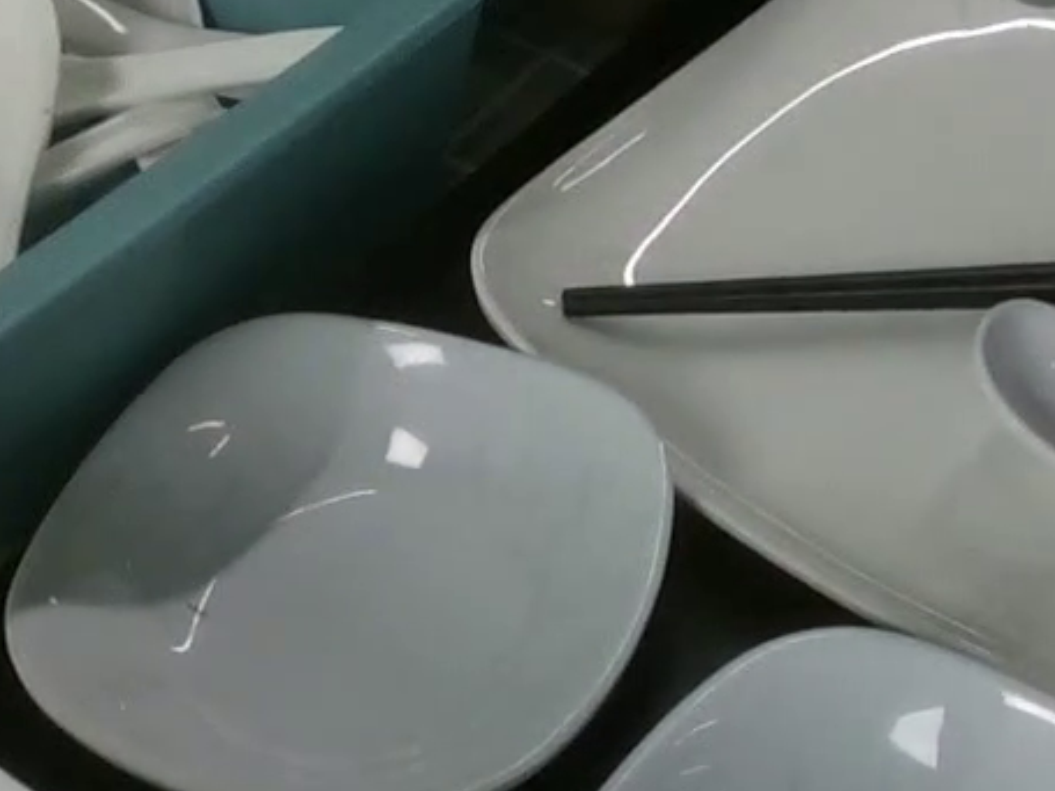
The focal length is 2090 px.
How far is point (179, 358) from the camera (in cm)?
47.0
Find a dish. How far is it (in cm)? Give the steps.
Pixel: (335, 583)
Opposite edges: (73, 483), (619, 665)
Size in the image = √((619 - 73)² + (665 - 483)²) = 576 px
Actual size ≈ 12.7 cm
Depth = focal length · actual size / size in the image = 2090 · 12.7 / 576 = 46.1 cm
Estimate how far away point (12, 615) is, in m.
0.431
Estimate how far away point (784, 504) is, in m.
0.468
